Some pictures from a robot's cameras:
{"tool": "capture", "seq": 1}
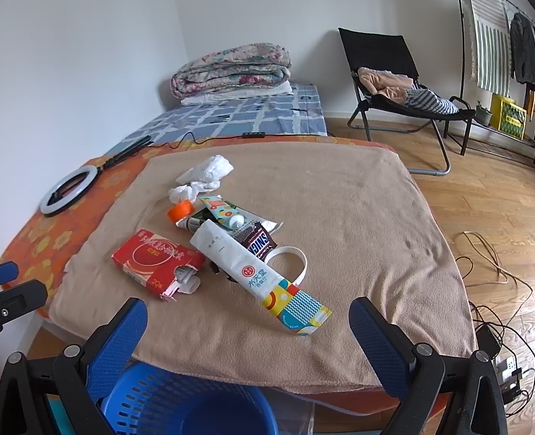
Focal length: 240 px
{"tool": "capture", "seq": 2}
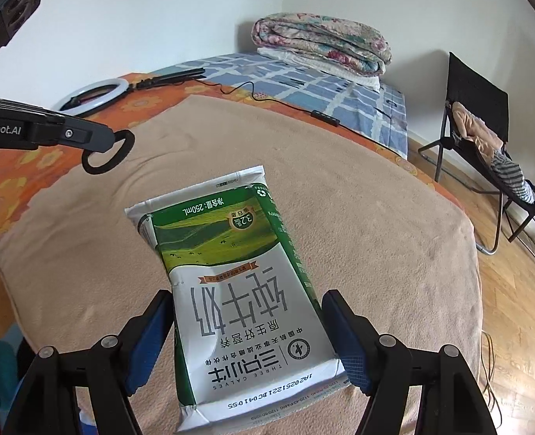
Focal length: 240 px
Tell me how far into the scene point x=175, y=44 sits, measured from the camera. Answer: 800mm.
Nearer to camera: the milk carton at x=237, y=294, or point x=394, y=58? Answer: The milk carton at x=237, y=294.
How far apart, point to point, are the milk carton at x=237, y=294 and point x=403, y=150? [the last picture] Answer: 617mm.
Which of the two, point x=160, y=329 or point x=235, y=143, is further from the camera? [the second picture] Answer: Point x=235, y=143.
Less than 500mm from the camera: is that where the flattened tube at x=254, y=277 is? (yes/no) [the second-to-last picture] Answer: Yes.
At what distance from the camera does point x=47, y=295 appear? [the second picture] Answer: 159mm.
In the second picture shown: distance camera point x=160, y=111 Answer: 444mm.
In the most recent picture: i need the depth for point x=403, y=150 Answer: 546mm.
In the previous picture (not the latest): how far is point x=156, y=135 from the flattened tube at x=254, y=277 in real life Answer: 930mm.
